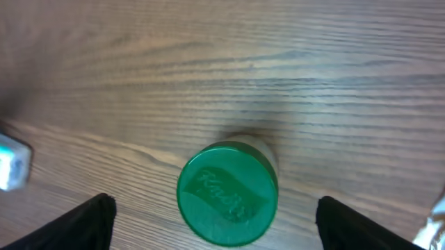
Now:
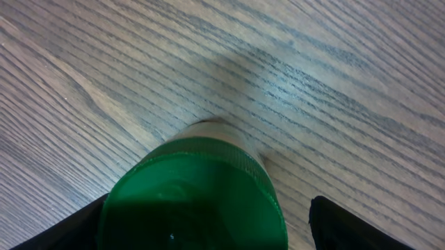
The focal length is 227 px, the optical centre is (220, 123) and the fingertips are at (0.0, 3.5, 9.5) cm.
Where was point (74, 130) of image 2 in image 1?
[151, 181]
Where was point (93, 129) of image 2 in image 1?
[161, 175]
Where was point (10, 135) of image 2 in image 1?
[120, 200]
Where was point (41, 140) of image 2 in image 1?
[137, 196]
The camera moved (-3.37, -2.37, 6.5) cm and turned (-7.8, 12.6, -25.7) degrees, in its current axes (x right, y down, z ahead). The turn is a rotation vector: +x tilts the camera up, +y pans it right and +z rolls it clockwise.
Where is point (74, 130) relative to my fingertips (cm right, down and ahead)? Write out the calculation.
Match in image 1: (151, 181)
Lens distortion: small
Corrected for the turn = (151, 181) rotated by (7.8, -12.6, 25.7) degrees = (81, 104)
Shift in y = 104 - 130 = -26 px
Pixels from centre = 104 - 123 = -19 px
Depth = (focal length * move down - pixels from centre * move ahead) / shift = (227 * (-2.37) - (-19) * 6.5) / (-26) = (-537.99 - (-123.5)) / (-26) = -414.49 / (-26) = 15.9 cm
Right of the camera ~ -10.4 cm
Down from the camera ~ 0.5 cm
From the fingertips = (right, down, depth) - fingertips = (-10.4, 0.5, 15.9) - (0.0, 3.5, 9.5) = (-10.4, -3.0, 6.4) cm
Is that point where the fingertips would close? no
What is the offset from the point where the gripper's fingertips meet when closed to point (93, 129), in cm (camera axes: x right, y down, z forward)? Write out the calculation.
Match in image 1: (161, 175)
Lens distortion: small
Corrected for the turn = (161, 175) rotated by (7.8, -12.6, 25.7) degrees = (95, 103)
Shift in y = 103 - 129 = -26 px
Pixels from centre = 103 - 123 = -20 px
Depth = (focal length * move down - pixels from centre * move ahead) / shift = (227 * (-2.37) - (-20) * 6.5) / (-26) = (-537.99 - (-130)) / (-26) = -407.99 / (-26) = 15.7 cm
Right of the camera = (x - centre x) * depth / focal length = (93 - 220) * 15.7 / 227 = -8.8 cm
Down from the camera = (y - centre y) * depth / focal length = (129 - 123) * 15.7 / 227 = 0.4 cm
From the fingertips = (right, down, depth) - fingertips = (-8.8, 0.4, 15.7) - (0.0, 3.5, 9.5) = (-8.8, -3.1, 6.2) cm
Is that point where the fingertips would close? no
